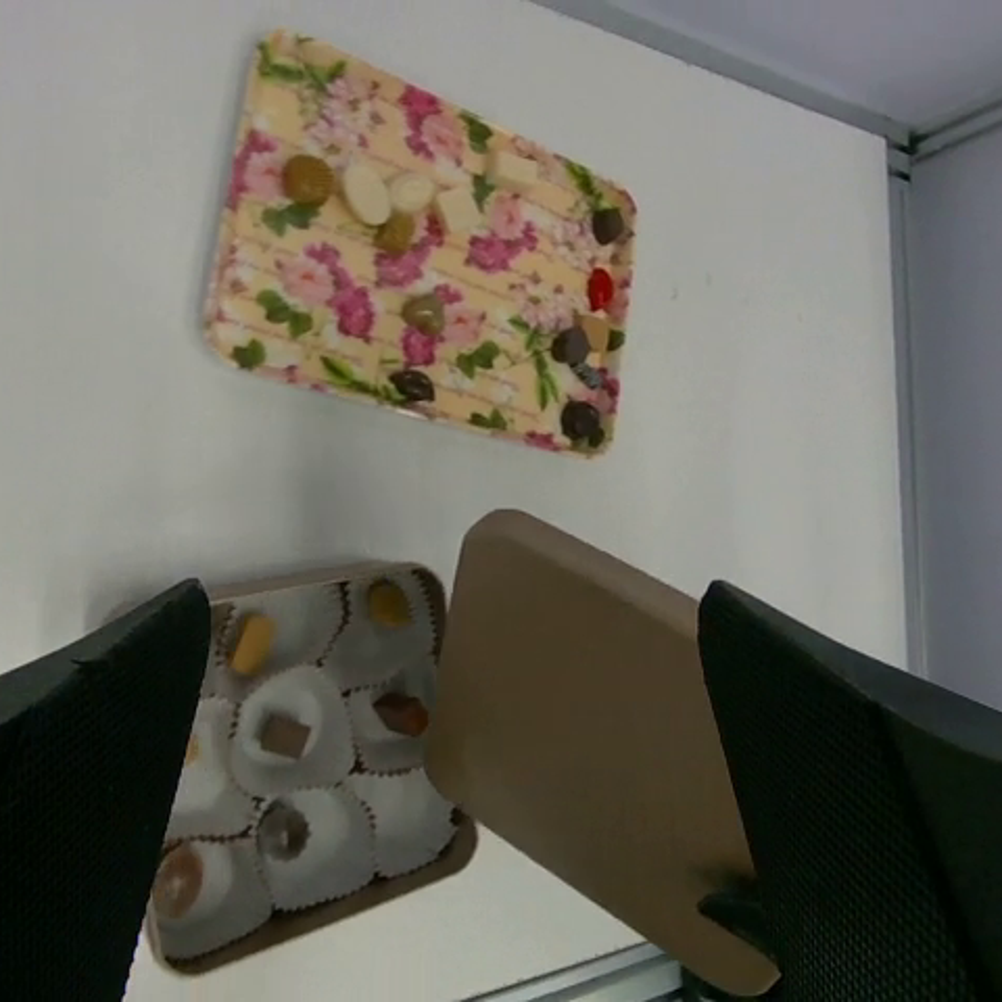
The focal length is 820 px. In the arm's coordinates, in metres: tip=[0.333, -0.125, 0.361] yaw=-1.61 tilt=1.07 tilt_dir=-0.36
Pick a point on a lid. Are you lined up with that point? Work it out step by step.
Lid: at (575, 735)
Spot straight below the gripper: (148, 597)
Error right in the image ≈ 0.135 m
Error up in the image ≈ -0.056 m
Image right, in the arm's axes = (cos(yaw), sin(yaw)) = (cos(-1.61), sin(-1.61)) = (-0.039, -0.999)
Image up, in the arm's axes = (-sin(yaw), cos(yaw)) = (0.999, -0.039)
Move = error right × image right + error up × image up = 0.135 × (-0.039, -0.999) + (-0.056) × (0.999, -0.039) = (-0.061, -0.133) m
Target = tip + move = (0.333, -0.125) + (-0.061, -0.133) = (0.272, -0.258) m
Distance to move = √((-0.061)² + (-0.133)²) = 0.146 m
Lined up (within 0.02 m)? 0.146 ≥ 0.02, so no
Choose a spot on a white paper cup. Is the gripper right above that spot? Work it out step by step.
White paper cup: at (299, 694)
Spot straight below the gripper: (148, 597)
Error right in the image ≈ 0.081 m
Error up in the image ≈ -0.055 m
Image right, in the arm's axes = (cos(yaw), sin(yaw)) = (cos(-1.61), sin(-1.61)) = (-0.039, -0.999)
Image up, in the arm's axes = (-sin(yaw), cos(yaw)) = (0.999, -0.039)
Move = error right × image right + error up × image up = 0.081 × (-0.039, -0.999) + (-0.055) × (0.999, -0.039) = (-0.058, -0.079) m
Target = tip + move = (0.333, -0.125) + (-0.058, -0.079) = (0.275, -0.204) m
Distance to move = √((-0.058)² + (-0.079)²) = 0.098 m
Lined up (within 0.02 m)? 0.098 ≥ 0.02, so no
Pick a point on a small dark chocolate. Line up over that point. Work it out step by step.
Small dark chocolate: at (412, 385)
Spot straight below the gripper: (148, 597)
Error right in the image ≈ 0.153 m
Error up in the image ≈ 0.135 m
Image right, in the arm's axes = (cos(yaw), sin(yaw)) = (cos(-1.61), sin(-1.61)) = (-0.039, -0.999)
Image up, in the arm's axes = (-sin(yaw), cos(yaw)) = (0.999, -0.039)
Move = error right × image right + error up × image up = 0.153 × (-0.039, -0.999) + 0.135 × (0.999, -0.039) = (0.129, -0.158) m
Target = tip + move = (0.333, -0.125) + (0.129, -0.158) = (0.462, -0.283) m
Distance to move = √(0.129² + (-0.158)²) = 0.204 m
Already lined up (within 0.02 m)? 0.204 ≥ 0.02, so no
